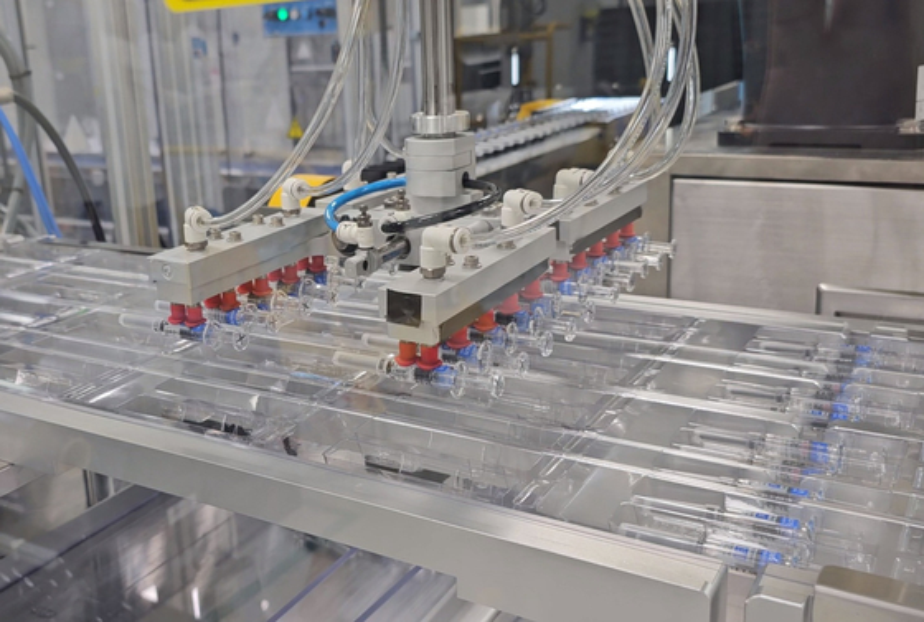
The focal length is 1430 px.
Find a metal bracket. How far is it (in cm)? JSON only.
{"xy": [236, 258], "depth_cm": 96.4}
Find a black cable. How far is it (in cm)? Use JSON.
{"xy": [66, 162], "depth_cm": 176.2}
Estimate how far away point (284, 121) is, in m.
2.327
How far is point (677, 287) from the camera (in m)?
1.580
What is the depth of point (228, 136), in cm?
223.9
